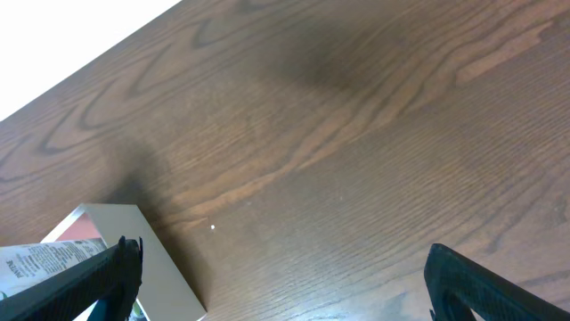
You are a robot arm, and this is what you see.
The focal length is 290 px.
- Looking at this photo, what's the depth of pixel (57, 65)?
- 498 millimeters
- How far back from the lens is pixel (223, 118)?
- 421 millimeters
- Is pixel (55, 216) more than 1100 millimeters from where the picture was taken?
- no
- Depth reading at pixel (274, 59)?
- 417 millimeters
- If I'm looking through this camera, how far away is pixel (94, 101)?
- 490 millimeters
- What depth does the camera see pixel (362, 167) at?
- 359 millimeters
